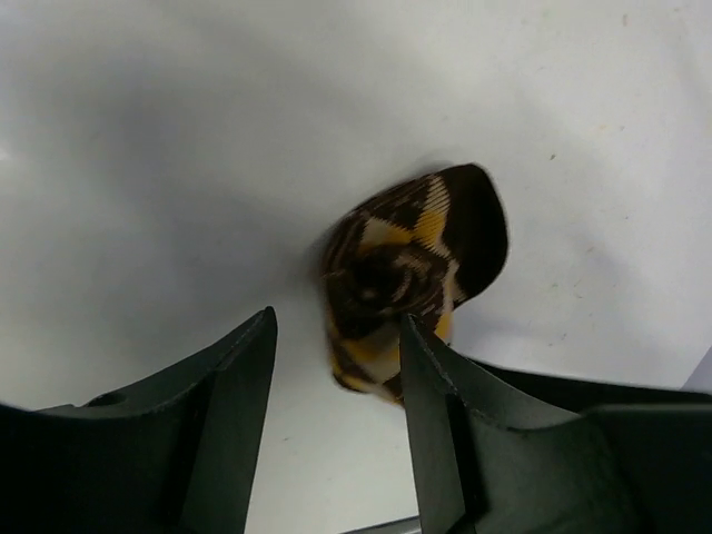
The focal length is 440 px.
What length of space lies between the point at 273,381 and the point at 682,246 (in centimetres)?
40.9

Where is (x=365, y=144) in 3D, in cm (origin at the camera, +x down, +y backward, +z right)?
(-5.1, -17.5, 0.4)

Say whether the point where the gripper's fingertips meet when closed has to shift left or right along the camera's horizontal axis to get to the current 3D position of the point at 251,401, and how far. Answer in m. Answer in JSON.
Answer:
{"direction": "left", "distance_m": 0.021}

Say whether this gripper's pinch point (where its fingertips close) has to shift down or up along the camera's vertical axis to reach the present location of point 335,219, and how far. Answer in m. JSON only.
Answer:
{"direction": "up", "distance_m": 0.039}

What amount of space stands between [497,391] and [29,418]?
7.3cm

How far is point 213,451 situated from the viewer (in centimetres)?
8.5

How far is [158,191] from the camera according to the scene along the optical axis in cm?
14.2

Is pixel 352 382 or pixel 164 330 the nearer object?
pixel 164 330

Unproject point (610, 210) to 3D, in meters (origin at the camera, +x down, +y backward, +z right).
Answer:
(-0.042, -0.304, 0.180)

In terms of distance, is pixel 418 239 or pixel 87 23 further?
pixel 418 239

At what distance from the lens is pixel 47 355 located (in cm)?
14.6

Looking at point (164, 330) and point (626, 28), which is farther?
point (626, 28)

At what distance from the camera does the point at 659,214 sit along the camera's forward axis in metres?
0.349

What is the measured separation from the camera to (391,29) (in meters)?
0.160

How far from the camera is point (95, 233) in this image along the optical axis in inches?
5.40

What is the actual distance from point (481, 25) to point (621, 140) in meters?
0.151

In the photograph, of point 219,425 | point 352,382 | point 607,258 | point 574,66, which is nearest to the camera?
point 219,425

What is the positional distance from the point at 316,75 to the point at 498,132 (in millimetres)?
104

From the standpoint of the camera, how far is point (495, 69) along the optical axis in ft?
0.637

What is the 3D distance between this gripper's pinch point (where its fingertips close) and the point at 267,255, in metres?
0.044

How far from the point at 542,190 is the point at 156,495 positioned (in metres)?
0.247

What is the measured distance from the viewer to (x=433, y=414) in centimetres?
9.0

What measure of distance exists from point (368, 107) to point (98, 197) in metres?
0.100

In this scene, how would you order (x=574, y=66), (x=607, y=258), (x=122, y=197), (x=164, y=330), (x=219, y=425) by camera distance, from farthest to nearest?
(x=607, y=258) → (x=574, y=66) → (x=164, y=330) → (x=122, y=197) → (x=219, y=425)

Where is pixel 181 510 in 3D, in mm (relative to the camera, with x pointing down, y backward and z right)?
(41, -73, -29)

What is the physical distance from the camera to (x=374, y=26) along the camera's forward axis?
15.6 centimetres

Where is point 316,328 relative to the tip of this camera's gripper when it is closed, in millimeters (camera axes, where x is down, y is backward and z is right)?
(10, -56, -12)
